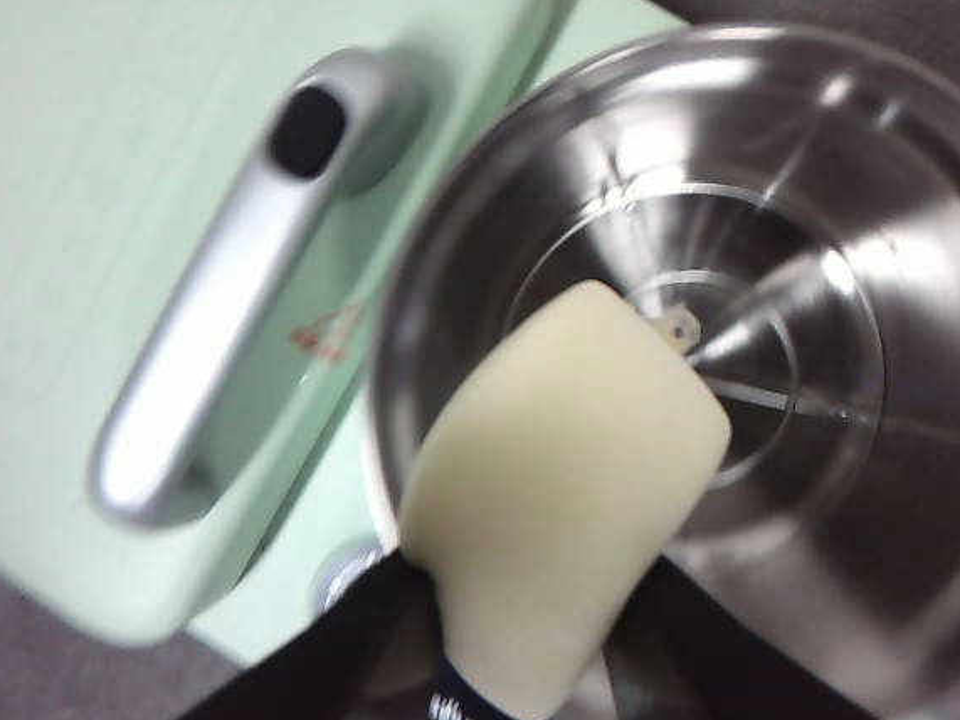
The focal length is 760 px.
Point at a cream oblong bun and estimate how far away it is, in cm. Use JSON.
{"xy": [575, 451], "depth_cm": 10.1}
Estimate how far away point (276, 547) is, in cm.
26.4
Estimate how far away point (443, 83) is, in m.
0.216
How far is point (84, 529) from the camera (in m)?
0.235
